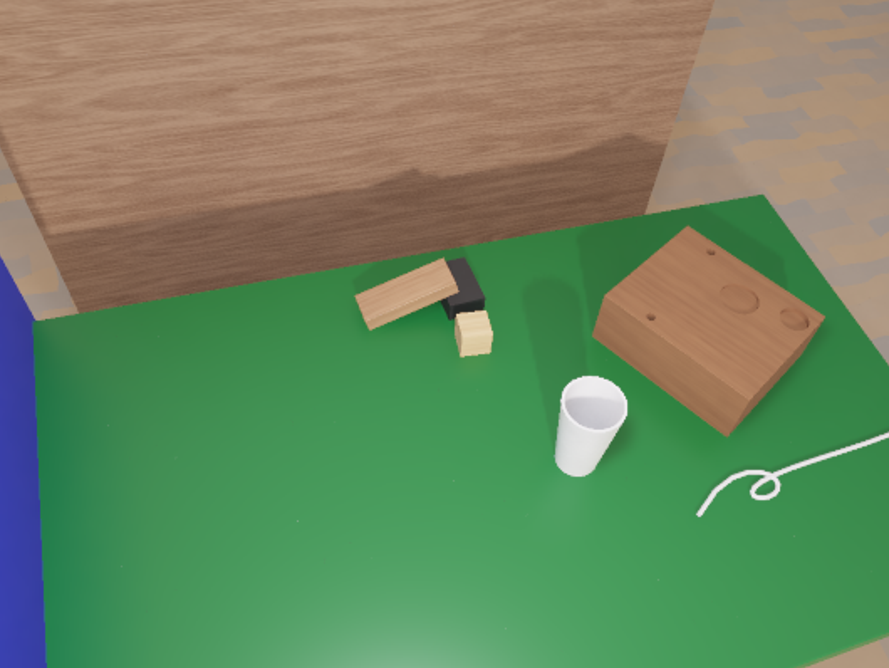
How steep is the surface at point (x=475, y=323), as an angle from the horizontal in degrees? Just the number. 0
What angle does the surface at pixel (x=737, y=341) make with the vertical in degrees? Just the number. 90
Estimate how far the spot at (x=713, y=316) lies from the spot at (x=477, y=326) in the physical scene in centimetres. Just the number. 27.8
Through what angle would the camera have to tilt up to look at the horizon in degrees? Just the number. 51
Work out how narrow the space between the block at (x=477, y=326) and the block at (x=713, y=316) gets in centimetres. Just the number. 13.3
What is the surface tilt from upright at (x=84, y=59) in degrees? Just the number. 0
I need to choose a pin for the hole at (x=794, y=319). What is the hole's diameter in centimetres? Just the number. 3.6
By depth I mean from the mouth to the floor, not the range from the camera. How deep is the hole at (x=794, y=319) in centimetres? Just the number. 0.8
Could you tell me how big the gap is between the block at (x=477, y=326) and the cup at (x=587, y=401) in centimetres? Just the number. 14.3
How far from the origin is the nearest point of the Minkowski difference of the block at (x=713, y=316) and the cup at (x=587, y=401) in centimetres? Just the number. 11.9
